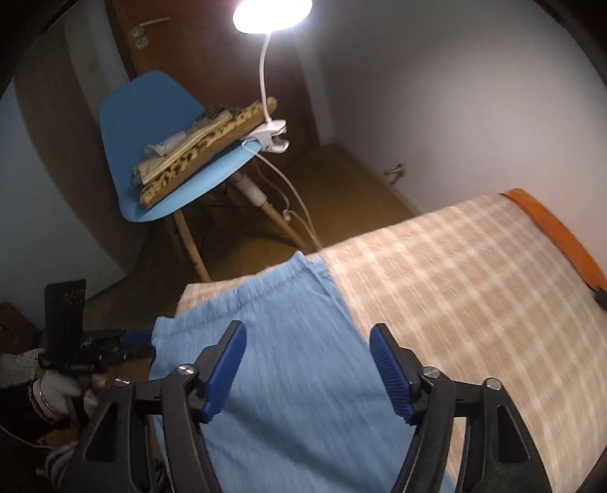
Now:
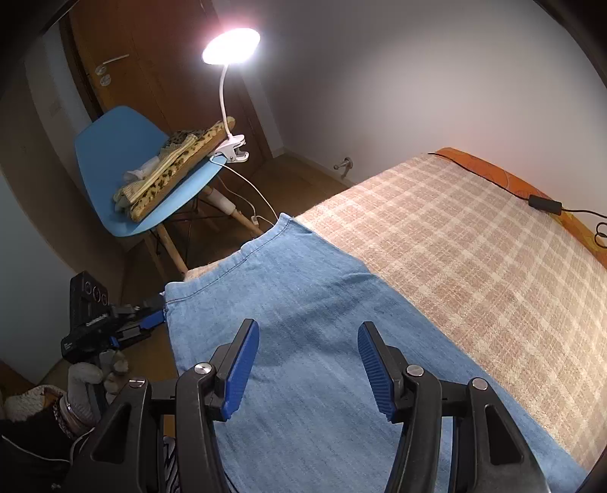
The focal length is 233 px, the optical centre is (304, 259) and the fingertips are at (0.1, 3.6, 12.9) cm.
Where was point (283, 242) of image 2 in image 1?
[290, 297]
